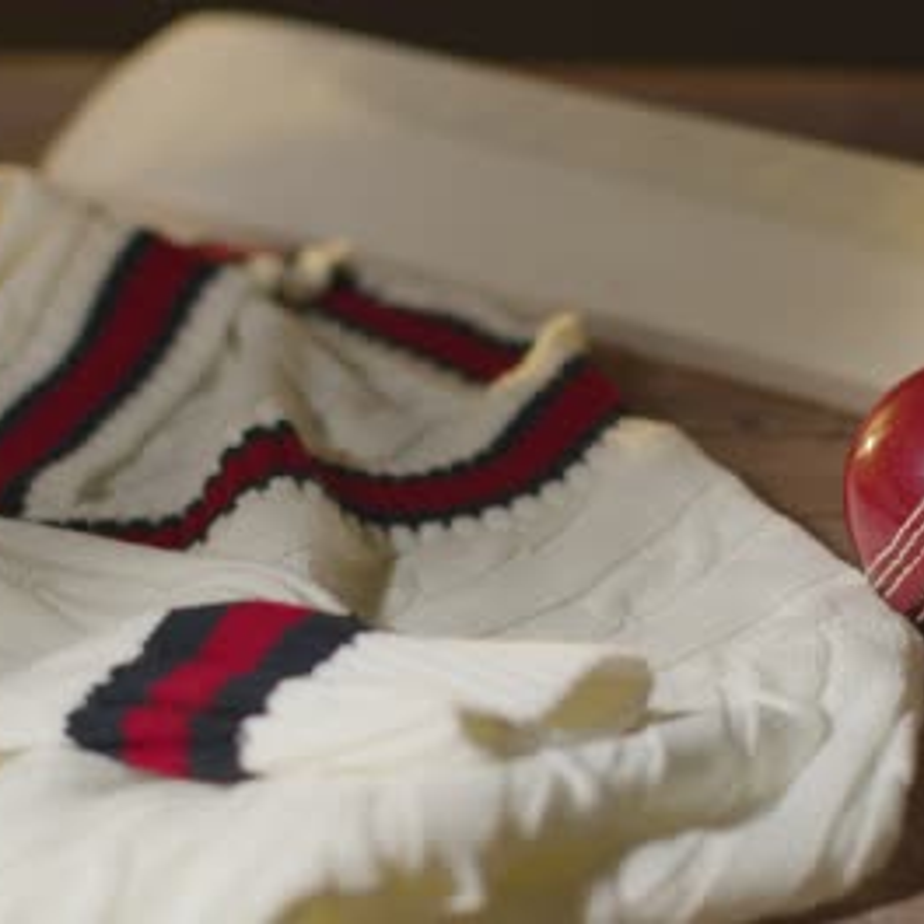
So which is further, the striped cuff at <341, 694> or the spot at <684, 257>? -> the spot at <684, 257>
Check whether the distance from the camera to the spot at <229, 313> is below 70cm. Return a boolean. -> false
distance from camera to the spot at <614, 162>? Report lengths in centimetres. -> 136.8cm
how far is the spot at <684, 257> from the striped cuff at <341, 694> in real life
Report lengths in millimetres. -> 429mm
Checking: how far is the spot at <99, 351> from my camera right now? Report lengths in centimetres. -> 120.6cm
